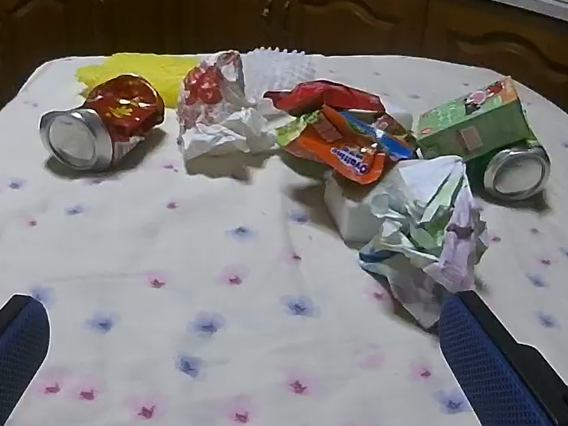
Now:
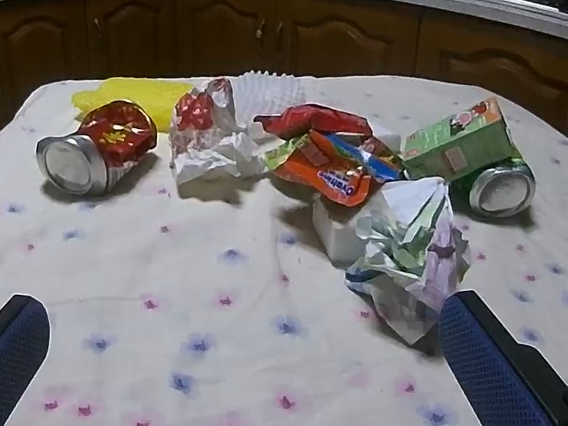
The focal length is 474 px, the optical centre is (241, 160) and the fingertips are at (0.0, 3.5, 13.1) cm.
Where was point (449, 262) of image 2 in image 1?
[468, 243]
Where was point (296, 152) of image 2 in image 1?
[308, 128]
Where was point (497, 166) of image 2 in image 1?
[512, 148]
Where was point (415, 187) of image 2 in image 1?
[431, 166]
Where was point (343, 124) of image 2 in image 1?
[355, 101]
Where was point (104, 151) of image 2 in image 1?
[110, 125]
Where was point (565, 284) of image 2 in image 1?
out of view
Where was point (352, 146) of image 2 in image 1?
[366, 123]
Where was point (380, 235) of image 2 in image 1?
[397, 213]
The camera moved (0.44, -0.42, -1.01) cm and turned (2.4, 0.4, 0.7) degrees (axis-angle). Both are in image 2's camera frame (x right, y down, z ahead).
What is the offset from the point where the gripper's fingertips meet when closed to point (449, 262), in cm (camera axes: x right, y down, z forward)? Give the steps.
In image 1: (468, 243)
Lens distortion: too large to triangulate
Depth ~ 21.7 cm
Right of the camera ~ 10.4 cm
Down from the camera ~ 5.1 cm
From the fingertips = (right, down, depth) - fingertips = (10.4, 5.1, 21.7) - (0.0, 3.5, 13.1) = (10.4, 1.6, 8.6) cm
Would closing now pinch that exact spot? no
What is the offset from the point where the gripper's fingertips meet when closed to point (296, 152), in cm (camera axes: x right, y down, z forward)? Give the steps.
In image 1: (308, 128)
Lens distortion: small
With the camera's turn undone = (308, 128) rotated by (-2.4, -0.4, -0.7) degrees = (304, 147)
Parallax in x = 304 - 296 = 8 px, too small to triangulate
Depth ~ 31.1 cm
Right of the camera = (x - centre x) * depth / focal length = (296 - 241) * 31.1 / 474 = 3.6 cm
Down from the camera = (y - centre y) * depth / focal length = (152 - 160) * 31.1 / 474 = -0.5 cm
From the fingertips = (right, down, depth) - fingertips = (3.6, -0.5, 31.1) - (0.0, 3.5, 13.1) = (3.6, -4.0, 18.0) cm
Would closing now pinch that exact spot? no
